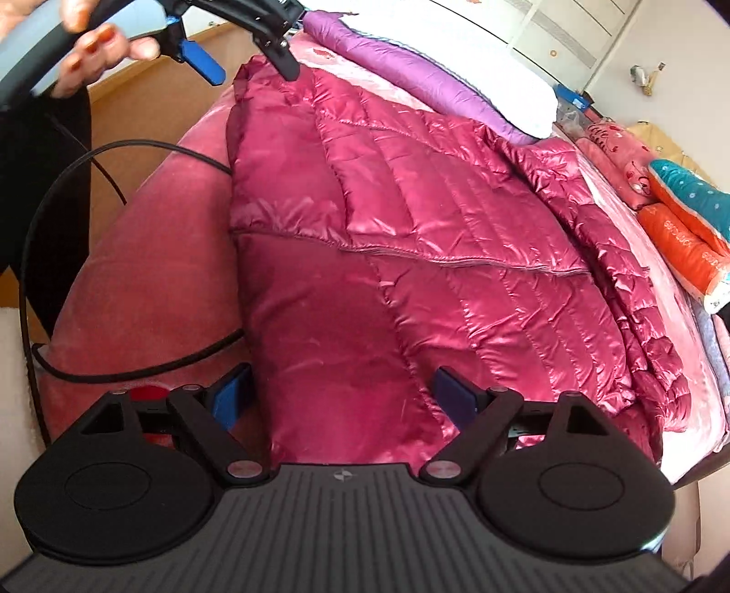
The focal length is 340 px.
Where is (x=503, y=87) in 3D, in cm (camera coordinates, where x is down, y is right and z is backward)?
(-38.0, 27.1, -49.5)

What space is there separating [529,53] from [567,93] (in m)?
0.427

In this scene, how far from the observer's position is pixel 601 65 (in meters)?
1.663

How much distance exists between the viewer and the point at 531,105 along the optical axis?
0.500 metres

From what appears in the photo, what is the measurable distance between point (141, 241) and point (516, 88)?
63.3 cm

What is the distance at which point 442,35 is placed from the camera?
510 mm

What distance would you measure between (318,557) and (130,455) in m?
0.043

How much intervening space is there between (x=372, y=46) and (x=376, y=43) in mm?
12

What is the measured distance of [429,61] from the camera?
1.716 feet

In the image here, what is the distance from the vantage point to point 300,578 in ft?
0.112

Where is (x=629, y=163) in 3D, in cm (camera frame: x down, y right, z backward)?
(-65.3, 136.3, -117.7)

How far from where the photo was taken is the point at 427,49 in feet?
1.660

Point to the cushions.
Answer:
[685,228]

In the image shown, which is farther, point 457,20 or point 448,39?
point 457,20

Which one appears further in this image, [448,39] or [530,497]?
[448,39]

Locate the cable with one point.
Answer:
(93,378)

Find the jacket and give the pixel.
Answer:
(434, 237)

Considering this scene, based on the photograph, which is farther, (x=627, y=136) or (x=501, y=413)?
(x=627, y=136)

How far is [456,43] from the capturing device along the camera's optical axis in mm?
489

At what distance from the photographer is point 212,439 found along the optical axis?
0.066m
